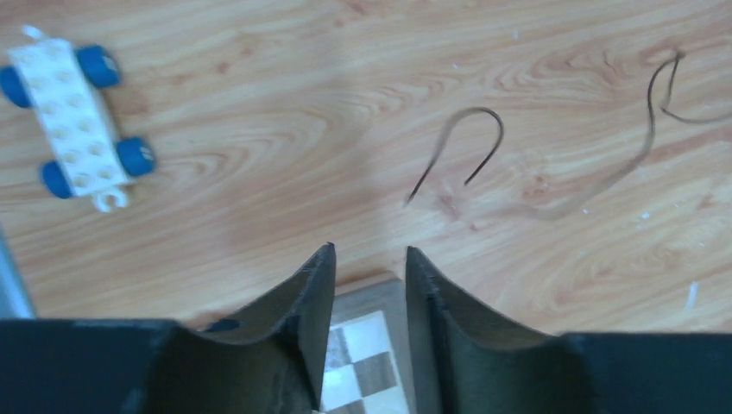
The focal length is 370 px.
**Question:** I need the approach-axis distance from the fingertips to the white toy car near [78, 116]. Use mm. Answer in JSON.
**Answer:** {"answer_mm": 116}

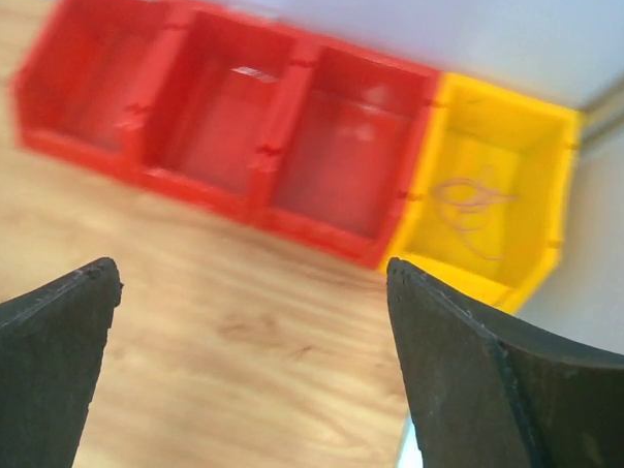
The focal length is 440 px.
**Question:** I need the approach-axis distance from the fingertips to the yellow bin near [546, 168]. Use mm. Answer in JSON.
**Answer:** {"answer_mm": 200}

